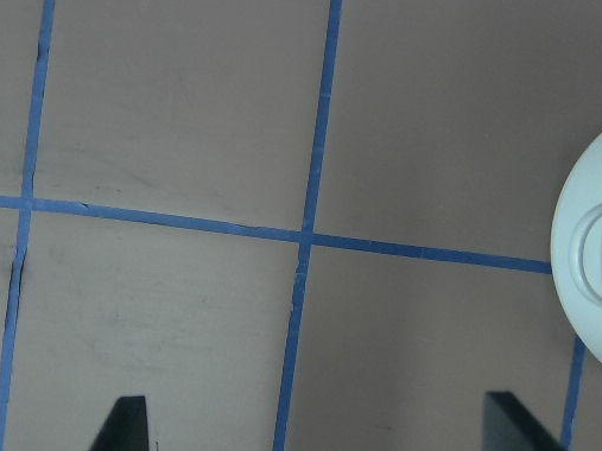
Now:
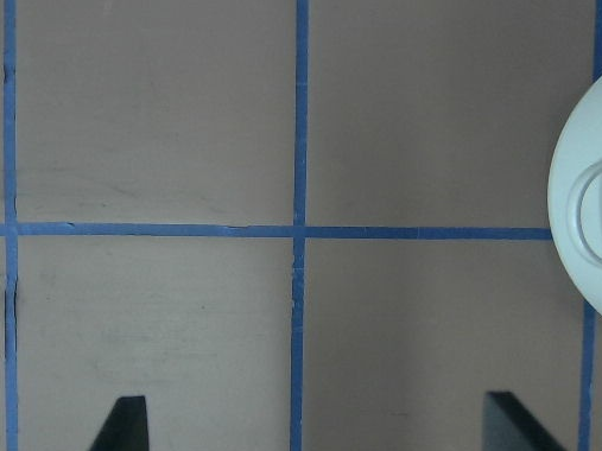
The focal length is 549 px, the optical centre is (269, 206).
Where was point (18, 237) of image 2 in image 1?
[32, 212]
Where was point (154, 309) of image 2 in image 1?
[156, 297]
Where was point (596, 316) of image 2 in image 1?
[585, 353]
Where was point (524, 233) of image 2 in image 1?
[524, 264]
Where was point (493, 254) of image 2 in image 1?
[492, 281]
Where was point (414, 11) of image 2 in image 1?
[442, 37]
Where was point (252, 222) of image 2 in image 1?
[261, 223]
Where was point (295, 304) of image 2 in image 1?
[293, 308]
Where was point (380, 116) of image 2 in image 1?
[397, 135]
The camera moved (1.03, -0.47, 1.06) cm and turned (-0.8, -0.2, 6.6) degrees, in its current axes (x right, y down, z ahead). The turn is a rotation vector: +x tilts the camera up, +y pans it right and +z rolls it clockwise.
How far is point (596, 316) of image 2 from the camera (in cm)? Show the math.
Match in image 1: (585, 353)
Lens distortion: small
Corrected for the turn = (585, 353) rotated by (0.8, 0.2, -6.6) degrees = (601, 308)
Shift in y = 308 - 316 = -8 px, too small to triangulate
Depth: about 45.3 cm
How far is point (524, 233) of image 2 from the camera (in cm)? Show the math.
Match in image 1: (524, 264)
Lens distortion: small
Corrected for the turn = (524, 264) rotated by (0.8, 0.2, -6.6) degrees = (531, 227)
Shift in x = 531 - 524 = 7 px, too small to triangulate
Depth: about 45.2 cm
